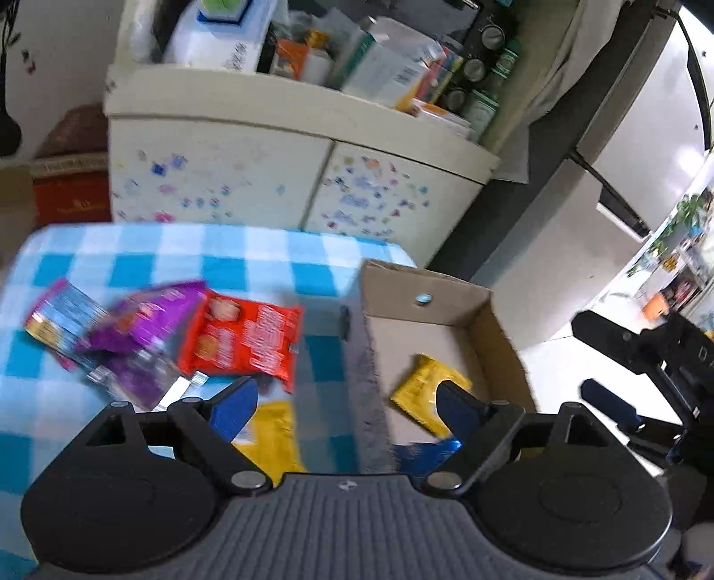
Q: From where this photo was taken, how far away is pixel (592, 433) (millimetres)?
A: 69 millimetres
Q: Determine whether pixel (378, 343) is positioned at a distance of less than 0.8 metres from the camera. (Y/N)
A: Y
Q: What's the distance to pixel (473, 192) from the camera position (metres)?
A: 0.480 metres
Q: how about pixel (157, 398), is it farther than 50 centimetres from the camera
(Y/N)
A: N
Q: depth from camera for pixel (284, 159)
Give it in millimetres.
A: 355 millimetres
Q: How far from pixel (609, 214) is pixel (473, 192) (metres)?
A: 0.287 metres
